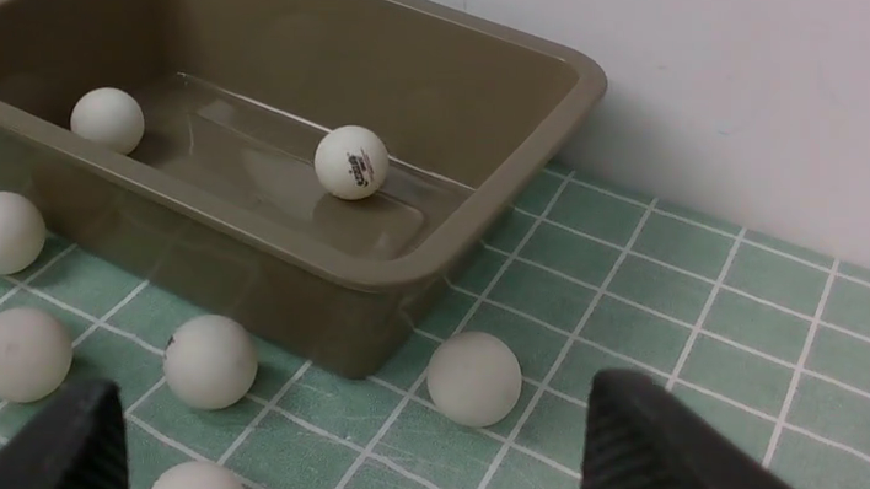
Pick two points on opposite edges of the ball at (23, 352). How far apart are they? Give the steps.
Actual size ≈ 4.0 cm
Edges: (1, 397), (43, 312)
Size in pixels = √((43 − 1)² + (397 − 312)²) = 95 px
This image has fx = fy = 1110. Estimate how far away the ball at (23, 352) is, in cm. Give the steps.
Depth = focal length × actual size / size in pixels = 1110 × 4.0 / 95 = 46.7 cm
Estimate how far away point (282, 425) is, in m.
0.492
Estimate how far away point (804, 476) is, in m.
0.489
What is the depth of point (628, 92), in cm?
64.1
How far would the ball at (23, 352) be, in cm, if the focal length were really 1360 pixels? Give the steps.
Depth = focal length × actual size / size in pixels = 1360 × 4.0 / 95 = 57.3 cm
